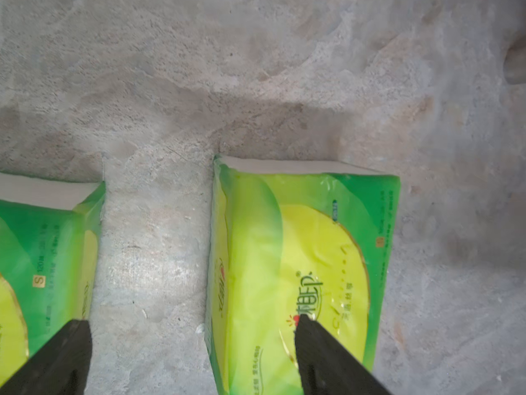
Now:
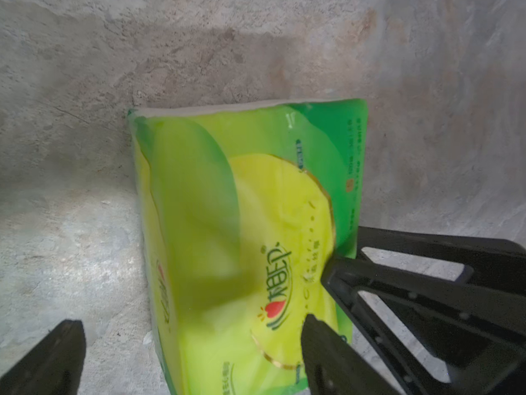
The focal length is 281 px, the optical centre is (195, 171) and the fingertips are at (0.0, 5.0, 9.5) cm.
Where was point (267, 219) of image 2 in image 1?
[304, 253]
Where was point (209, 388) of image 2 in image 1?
[245, 368]
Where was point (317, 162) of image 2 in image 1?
[350, 219]
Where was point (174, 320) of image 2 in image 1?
[226, 309]
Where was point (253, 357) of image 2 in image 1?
[279, 353]
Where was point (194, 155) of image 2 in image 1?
[261, 199]
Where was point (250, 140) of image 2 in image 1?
[297, 195]
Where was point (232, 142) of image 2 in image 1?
[283, 194]
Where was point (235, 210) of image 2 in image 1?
[280, 242]
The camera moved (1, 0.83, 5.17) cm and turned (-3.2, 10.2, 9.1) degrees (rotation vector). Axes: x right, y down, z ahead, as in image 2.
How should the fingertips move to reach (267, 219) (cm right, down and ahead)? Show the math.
In image 1: (304, 253)
Lens distortion: small
Corrected for the turn = (304, 253) rotated by (3.2, -10.2, -9.1) degrees = (258, 219)
Parallax in x = 258 - 267 = -9 px, too small to triangulate
Estimated depth: about 11.5 cm
Right of the camera: about 3.0 cm
Down from the camera: about 1.8 cm
Offset = (right, down, depth) - fingertips = (3.0, 1.8, 11.5) - (0.0, 5.0, 9.5) = (3.0, -3.2, 2.0) cm
Between the fingers? no
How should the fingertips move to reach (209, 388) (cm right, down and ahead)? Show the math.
In image 1: (245, 368)
Lens distortion: small
Corrected for the turn = (245, 368) rotated by (3.2, -10.2, -9.1) degrees = (221, 335)
Parallax in y = 335 - 388 = -53 px
Pixels from centre = 335 - 171 = 164 px
Depth = (focal length * move down - pixels from centre * move ahead) / parallax = (281 * 0.83 - 164 * 5.17) / (-53) = (233.23 - 847.88) / (-53) = -614.65 / (-53) = 11.6 cm
Right of the camera: about 0.6 cm
Down from the camera: about 8.4 cm
Offset = (right, down, depth) - fingertips = (0.6, 8.4, 11.6) - (0.0, 5.0, 9.5) = (0.6, 3.4, 2.1) cm
Between the fingers? no
